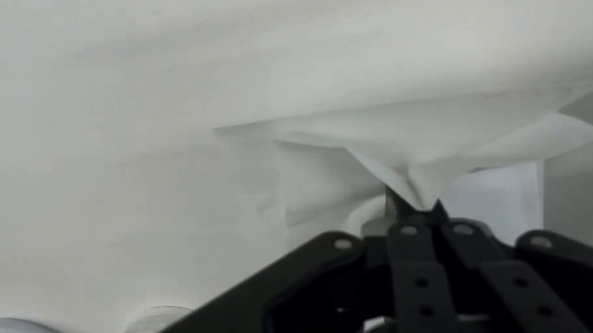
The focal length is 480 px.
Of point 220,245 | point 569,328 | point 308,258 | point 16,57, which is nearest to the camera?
point 569,328

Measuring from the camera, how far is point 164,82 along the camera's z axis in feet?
0.688

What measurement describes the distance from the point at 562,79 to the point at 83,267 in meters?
0.268

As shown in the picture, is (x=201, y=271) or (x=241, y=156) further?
(x=201, y=271)

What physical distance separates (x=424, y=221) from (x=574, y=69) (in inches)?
4.79

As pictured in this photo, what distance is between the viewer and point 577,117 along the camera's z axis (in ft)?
0.689

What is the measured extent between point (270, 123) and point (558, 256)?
0.138 metres

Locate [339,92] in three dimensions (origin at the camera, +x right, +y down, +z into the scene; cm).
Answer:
(1.9, -3.3, 20.9)

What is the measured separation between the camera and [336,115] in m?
0.213

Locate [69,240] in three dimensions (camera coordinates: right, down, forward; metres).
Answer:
(-0.123, 0.040, 0.268)

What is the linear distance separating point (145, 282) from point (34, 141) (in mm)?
103

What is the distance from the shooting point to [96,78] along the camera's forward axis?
0.210m

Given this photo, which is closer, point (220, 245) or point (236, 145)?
point (236, 145)

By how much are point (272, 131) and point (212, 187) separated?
4.7cm

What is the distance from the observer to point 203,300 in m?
0.294

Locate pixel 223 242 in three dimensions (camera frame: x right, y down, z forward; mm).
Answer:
(-40, 42, 265)

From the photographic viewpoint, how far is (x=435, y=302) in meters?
0.091

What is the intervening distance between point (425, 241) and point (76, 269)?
22.9cm

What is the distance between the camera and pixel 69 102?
0.218m

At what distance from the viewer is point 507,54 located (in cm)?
19.6

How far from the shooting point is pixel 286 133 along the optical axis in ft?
0.716

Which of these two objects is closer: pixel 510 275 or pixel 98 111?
pixel 510 275

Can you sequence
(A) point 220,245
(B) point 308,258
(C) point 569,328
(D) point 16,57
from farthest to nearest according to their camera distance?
(A) point 220,245 > (D) point 16,57 > (B) point 308,258 > (C) point 569,328
